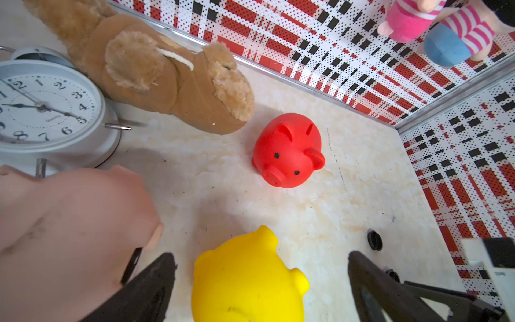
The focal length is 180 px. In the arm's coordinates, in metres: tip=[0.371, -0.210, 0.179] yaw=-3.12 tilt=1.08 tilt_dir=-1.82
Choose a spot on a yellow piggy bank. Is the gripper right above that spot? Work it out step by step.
Yellow piggy bank: at (249, 293)
Spot straight below the gripper: (200, 270)
Offset right in the picture ≈ 0.024 m
Offset up in the picture ≈ -0.018 m
Picture right, in the arm's axes = (cos(yaw), sin(yaw)) = (cos(-3.12), sin(-3.12)) = (-1.000, -0.022)
Picture up, in the arm's axes = (-sin(yaw), cos(yaw)) = (0.022, -1.000)
Move = offset right × picture right + offset up × picture up = 0.024 × (-1.000, -0.022) + (-0.018) × (0.022, -1.000) = (-0.024, 0.017) m
Target = tip + move = (0.371, -0.210) + (-0.024, 0.017) = (0.347, -0.193) m
Distance to move = √((-0.024)² + 0.017²) = 0.029 m
Lined up (within 0.02 m)? 0.029 ≥ 0.02, so no
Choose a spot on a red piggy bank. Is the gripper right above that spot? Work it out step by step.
Red piggy bank: at (287, 158)
Spot straight below the gripper: (200, 270)
Offset right in the picture ≈ 0.080 m
Offset up in the picture ≈ 0.124 m
Picture right, in the arm's axes = (cos(yaw), sin(yaw)) = (cos(-3.12), sin(-3.12)) = (-1.000, -0.022)
Picture up, in the arm's axes = (-sin(yaw), cos(yaw)) = (0.022, -1.000)
Move = offset right × picture right + offset up × picture up = 0.080 × (-1.000, -0.022) + 0.124 × (0.022, -1.000) = (-0.077, -0.126) m
Target = tip + move = (0.371, -0.210) + (-0.077, -0.126) = (0.294, -0.336) m
Distance to move = √((-0.077)² + (-0.126)²) = 0.148 m
Lined up (within 0.02 m)? 0.148 ≥ 0.02, so no
